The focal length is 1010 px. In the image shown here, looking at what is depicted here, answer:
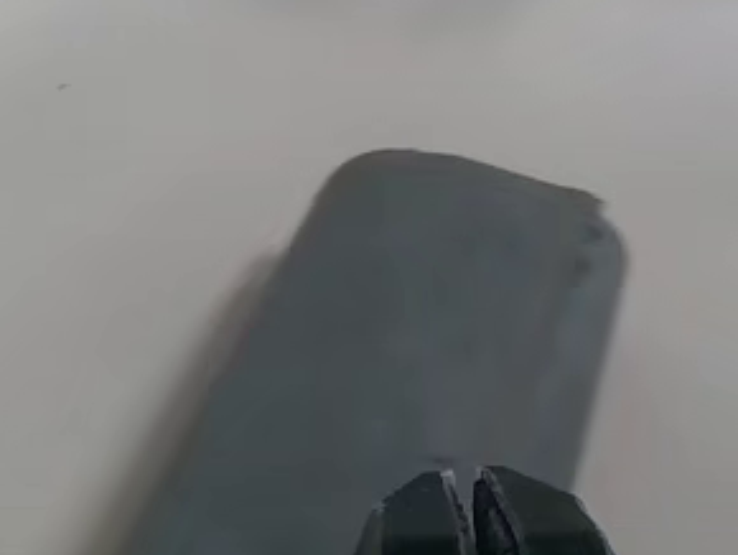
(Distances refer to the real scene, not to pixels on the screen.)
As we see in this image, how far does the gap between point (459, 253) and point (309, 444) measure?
0.142 ft

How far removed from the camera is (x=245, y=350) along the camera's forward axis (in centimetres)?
14.5

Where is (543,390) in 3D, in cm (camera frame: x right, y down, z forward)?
(2.5, 1.6, 14.1)

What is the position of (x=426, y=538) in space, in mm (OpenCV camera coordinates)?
(4, 20, 74)

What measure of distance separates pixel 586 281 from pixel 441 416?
1.56 inches

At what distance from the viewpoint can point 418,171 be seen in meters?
0.174

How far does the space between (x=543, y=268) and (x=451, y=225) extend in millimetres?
16

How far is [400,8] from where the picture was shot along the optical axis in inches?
10.56

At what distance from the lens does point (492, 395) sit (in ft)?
0.454

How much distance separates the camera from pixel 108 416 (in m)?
0.174

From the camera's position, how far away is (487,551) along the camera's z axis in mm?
75

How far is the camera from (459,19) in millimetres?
265

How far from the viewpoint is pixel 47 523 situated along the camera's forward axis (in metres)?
0.158

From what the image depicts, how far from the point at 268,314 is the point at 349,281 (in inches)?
0.53

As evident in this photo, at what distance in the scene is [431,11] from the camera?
0.878ft

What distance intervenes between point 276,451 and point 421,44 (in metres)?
0.150

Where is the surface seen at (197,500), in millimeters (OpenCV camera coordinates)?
(-22, 29, 129)
